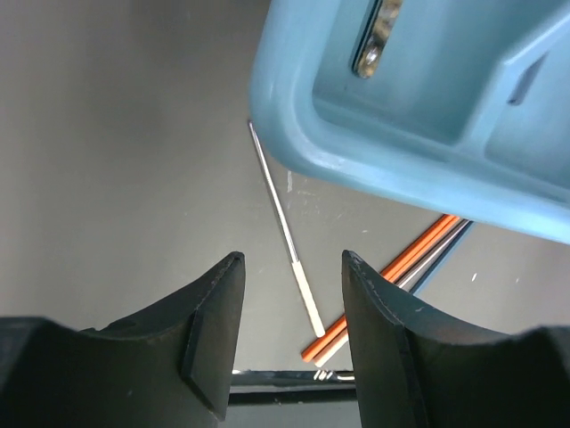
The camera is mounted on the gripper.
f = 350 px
the camera and the spot at <332, 174> less than 10 in apart?
yes
Is the spot at <219, 334> nearer than 5 in to the camera or not?
yes
Judge whether the spot at <305, 278> lies more than 4 in away from the camera.
yes
Would the spot at <60, 140> be more than 16 in from the camera in this shot?
no
What depth would a depth sensor at the camera report for the spot at <346, 248>?
10.5 in
Could you estimate how far the spot at <59, 172> is from the camera?
7.3 in
